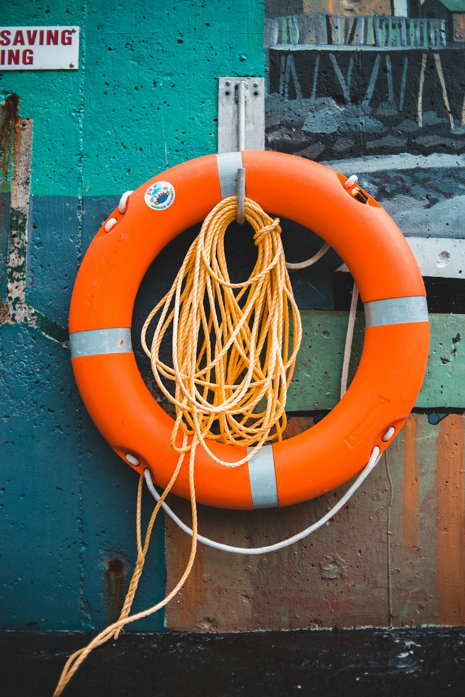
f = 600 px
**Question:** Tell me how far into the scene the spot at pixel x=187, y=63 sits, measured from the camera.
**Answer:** 1.36m.

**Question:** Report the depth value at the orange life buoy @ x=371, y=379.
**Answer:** 1.20m.

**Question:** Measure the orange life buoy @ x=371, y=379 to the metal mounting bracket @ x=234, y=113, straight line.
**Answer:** 0.67m.

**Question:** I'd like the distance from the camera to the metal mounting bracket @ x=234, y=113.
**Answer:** 1.34m.

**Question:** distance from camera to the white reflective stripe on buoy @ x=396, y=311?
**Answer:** 1.19m.

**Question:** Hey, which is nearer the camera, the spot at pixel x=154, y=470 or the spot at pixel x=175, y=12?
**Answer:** The spot at pixel x=154, y=470.

